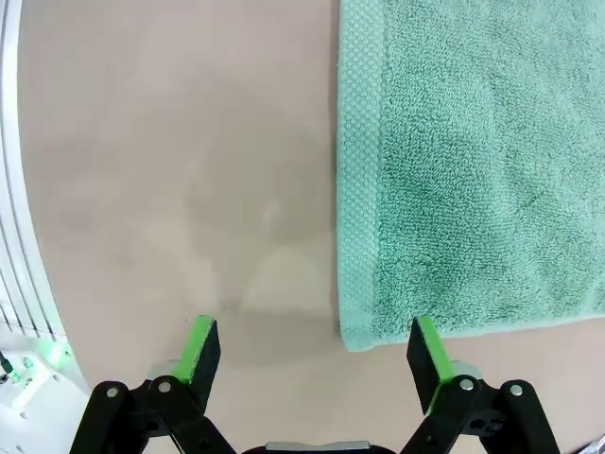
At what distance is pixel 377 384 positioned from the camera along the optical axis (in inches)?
7.13

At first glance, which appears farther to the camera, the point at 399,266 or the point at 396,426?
the point at 396,426

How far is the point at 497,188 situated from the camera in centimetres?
13.7

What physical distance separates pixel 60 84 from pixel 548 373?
1.128 ft

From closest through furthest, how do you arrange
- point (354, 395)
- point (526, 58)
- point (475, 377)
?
point (475, 377) → point (526, 58) → point (354, 395)

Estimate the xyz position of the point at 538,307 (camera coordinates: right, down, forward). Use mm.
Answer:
(138, 43, 166)

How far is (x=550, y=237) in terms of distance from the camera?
0.149 meters

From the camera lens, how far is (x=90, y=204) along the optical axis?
0.441 feet

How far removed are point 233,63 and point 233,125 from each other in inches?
0.95

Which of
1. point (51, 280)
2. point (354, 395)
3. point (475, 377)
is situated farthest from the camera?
point (354, 395)

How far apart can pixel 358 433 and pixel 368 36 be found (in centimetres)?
22.5

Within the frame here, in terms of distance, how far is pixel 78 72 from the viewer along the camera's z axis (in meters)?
0.111

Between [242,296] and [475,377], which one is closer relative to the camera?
[475,377]

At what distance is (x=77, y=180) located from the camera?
129mm

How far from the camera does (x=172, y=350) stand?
167 millimetres

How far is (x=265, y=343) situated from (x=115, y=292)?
8.0cm

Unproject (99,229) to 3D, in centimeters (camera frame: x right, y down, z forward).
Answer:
(-9.5, -0.3, 13.9)

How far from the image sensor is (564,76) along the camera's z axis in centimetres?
11.7

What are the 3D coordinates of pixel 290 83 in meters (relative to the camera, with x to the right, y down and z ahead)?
(-0.005, -0.057, 0.120)

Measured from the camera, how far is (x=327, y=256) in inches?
5.83

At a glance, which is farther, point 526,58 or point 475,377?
point 526,58

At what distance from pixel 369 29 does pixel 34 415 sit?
49.0cm

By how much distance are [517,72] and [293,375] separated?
187 millimetres
